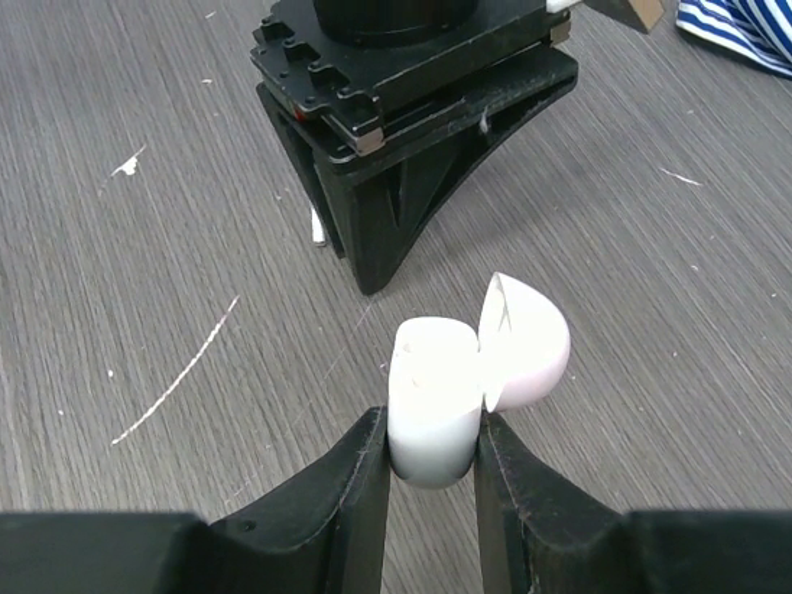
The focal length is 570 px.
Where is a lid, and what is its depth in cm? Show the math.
Location: (523, 333)
Endpoints: (481, 343), (569, 336)
Apparent span = sqrt((569 - 481)^2 + (343 - 336)^2) = 88 px
Real span ≈ 1.9 cm
Depth = focal length * real span / apparent span = 570 * 1.9 / 88 = 12.3 cm
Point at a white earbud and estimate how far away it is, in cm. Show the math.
Location: (453, 372)
Endpoints: (389, 442), (540, 294)
Apparent span = sqrt((540 - 389)^2 + (442 - 294)^2) = 211 px
Real span ≈ 4.6 cm
Depth = focal length * real span / apparent span = 570 * 4.6 / 211 = 12.4 cm
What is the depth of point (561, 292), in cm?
27.5
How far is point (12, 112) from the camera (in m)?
0.29
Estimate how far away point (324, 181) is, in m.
0.20
